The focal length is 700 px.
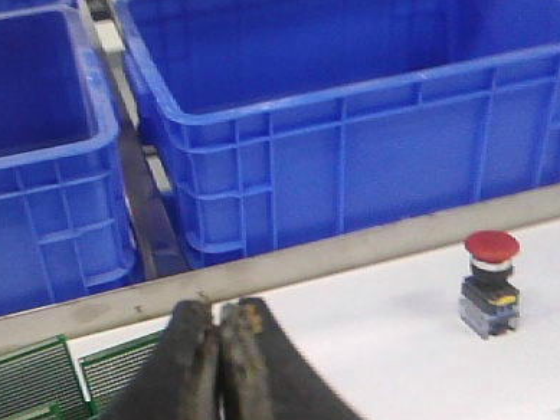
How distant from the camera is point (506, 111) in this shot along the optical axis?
64.5cm

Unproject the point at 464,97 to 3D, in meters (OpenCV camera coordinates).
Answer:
(0.156, -0.097, 0.617)

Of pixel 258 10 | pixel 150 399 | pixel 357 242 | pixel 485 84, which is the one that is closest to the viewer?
pixel 150 399

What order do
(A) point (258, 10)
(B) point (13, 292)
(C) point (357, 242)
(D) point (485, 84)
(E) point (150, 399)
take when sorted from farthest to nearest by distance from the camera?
(A) point (258, 10) > (C) point (357, 242) > (D) point (485, 84) > (B) point (13, 292) > (E) point (150, 399)

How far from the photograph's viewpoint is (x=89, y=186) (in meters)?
0.540

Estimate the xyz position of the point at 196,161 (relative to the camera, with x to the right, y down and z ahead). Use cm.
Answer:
(-6.7, -3.9, 56.3)

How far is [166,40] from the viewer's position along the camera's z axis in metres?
0.810

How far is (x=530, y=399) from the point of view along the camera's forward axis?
51.2 centimetres

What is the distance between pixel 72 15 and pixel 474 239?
0.471 m

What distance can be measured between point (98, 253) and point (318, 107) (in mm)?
219

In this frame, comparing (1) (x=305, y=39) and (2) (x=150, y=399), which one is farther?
(1) (x=305, y=39)

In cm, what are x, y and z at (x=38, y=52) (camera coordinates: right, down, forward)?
(-26.7, -17.4, 75.8)

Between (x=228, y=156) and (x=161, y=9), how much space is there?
0.304 meters

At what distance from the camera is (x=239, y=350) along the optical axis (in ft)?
0.341

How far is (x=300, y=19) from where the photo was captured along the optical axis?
855mm

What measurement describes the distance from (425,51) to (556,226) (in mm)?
327

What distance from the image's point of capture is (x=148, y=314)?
2.035 ft

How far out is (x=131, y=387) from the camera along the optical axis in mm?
91

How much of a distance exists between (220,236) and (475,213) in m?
0.247

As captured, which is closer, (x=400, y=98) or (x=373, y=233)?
(x=400, y=98)

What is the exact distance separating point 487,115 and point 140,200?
338mm

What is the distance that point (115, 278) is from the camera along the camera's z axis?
1.965 feet

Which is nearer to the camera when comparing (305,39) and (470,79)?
(470,79)
